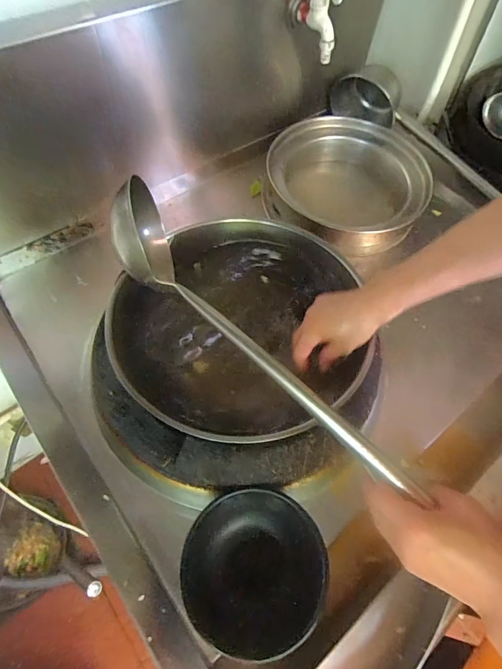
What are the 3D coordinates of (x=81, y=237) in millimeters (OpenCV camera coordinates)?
(-295, -169, 648)

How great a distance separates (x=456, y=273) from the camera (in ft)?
1.183

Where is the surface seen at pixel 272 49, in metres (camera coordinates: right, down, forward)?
(0.042, -0.563, 0.736)

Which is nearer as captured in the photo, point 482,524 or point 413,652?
point 482,524

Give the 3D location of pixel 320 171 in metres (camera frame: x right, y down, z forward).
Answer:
(0.152, -0.360, 0.821)

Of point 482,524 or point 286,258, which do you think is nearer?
point 482,524

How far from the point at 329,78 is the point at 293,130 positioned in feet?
0.510

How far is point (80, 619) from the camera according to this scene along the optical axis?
98.6 centimetres

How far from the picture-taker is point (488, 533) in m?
0.288

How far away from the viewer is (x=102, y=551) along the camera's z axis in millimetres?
413

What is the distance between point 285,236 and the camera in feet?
1.829

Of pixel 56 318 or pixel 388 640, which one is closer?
pixel 388 640

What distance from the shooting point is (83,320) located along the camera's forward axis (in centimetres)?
71.2

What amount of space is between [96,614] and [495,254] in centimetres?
124.3

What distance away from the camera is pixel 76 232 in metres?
0.637

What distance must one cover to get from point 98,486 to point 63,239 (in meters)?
0.404

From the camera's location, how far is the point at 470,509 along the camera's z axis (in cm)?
31.0

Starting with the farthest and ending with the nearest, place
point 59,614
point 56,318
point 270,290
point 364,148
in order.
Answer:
point 59,614
point 364,148
point 56,318
point 270,290

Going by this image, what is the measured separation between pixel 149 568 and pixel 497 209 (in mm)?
519

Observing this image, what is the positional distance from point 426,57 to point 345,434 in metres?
0.935

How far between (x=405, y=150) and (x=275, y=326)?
50.5 centimetres

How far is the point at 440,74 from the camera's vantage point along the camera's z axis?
76.1 centimetres

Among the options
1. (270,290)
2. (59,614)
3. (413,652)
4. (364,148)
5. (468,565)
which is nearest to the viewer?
(468,565)
